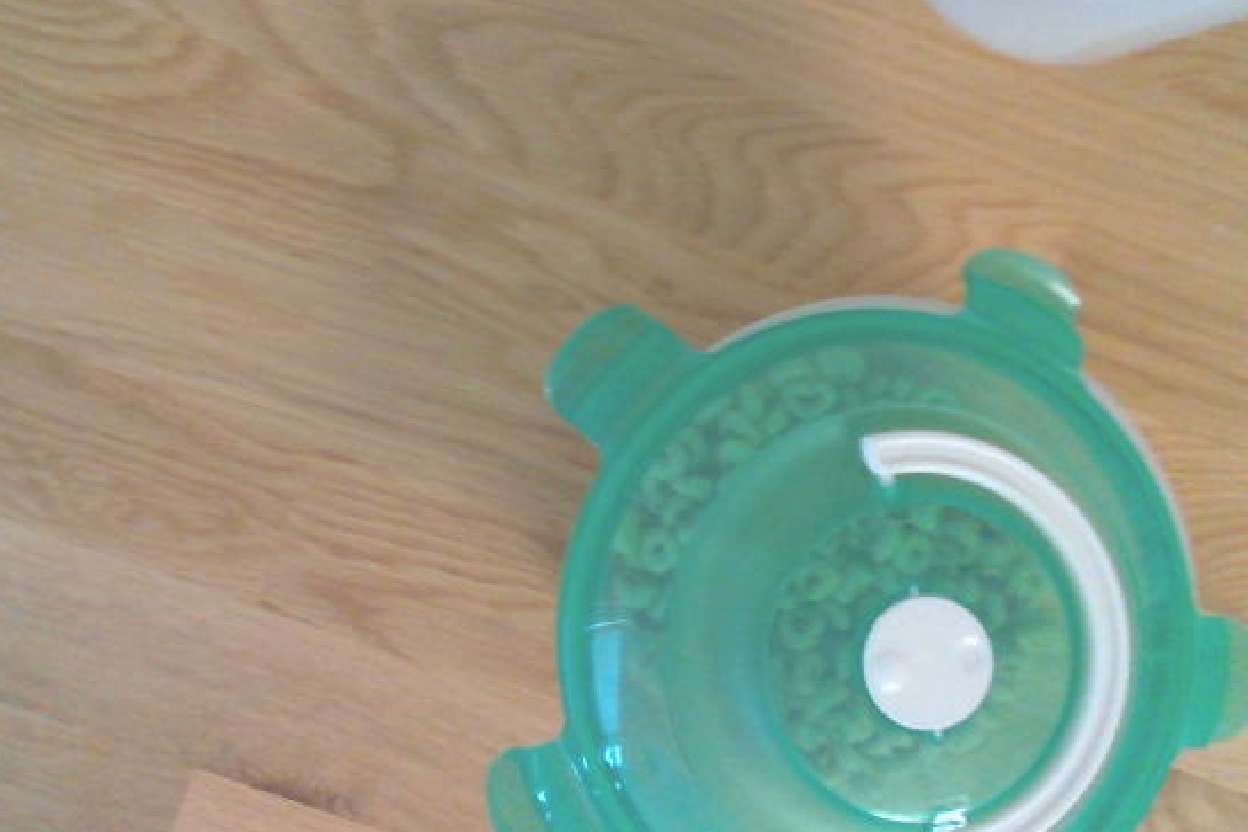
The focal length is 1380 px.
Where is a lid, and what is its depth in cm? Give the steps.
Location: (881, 632)
Edges: (565, 566), (1185, 566)
Apparent size = 1185 − 565 = 620 px
Physical size ≈ 14.6 cm
Depth = focal length × physical size / apparent size = 1380 × 14.6 / 620 = 32.5 cm
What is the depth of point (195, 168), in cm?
40.8
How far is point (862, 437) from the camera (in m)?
0.31
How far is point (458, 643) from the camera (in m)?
0.42
